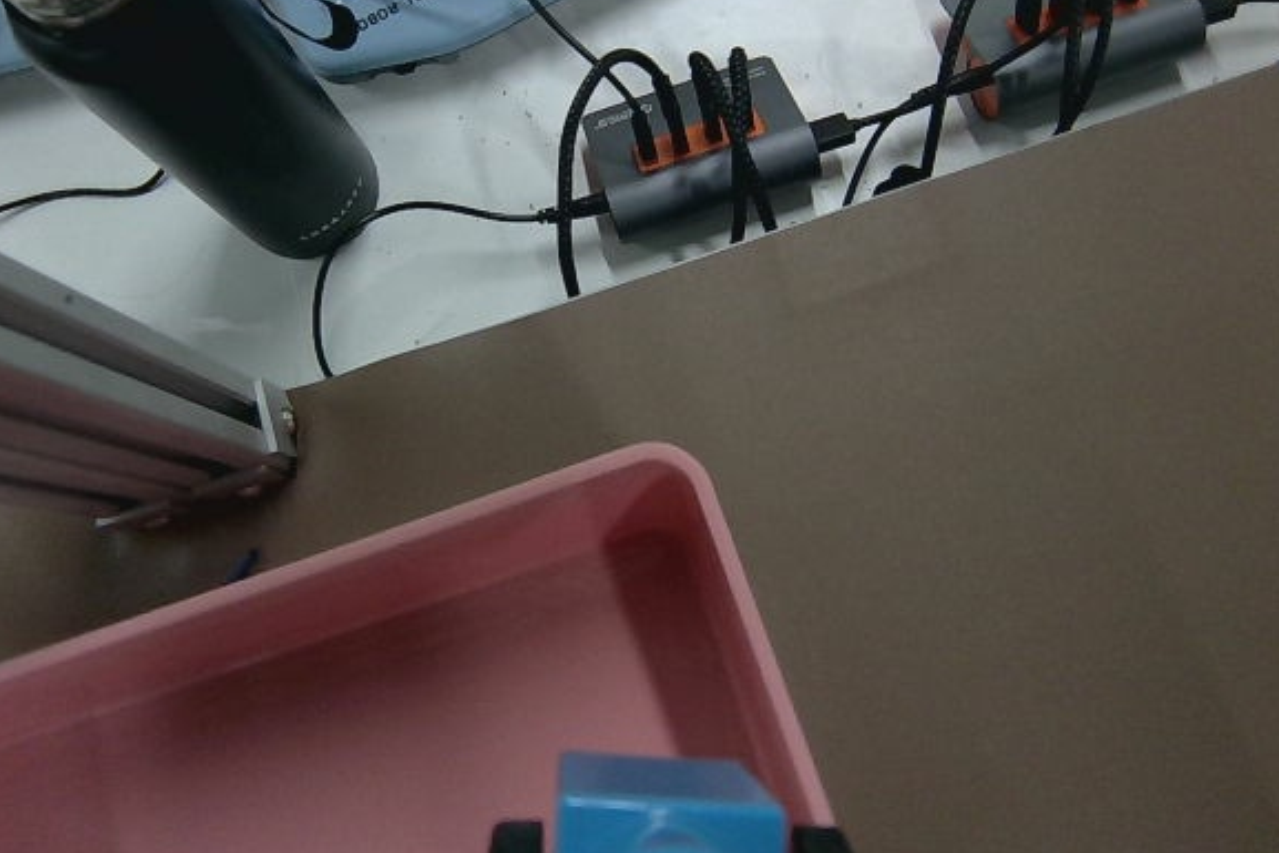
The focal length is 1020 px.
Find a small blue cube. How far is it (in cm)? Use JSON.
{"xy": [666, 812], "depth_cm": 14.3}
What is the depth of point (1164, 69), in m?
0.465
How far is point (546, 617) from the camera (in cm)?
33.2
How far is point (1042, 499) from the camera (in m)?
0.324
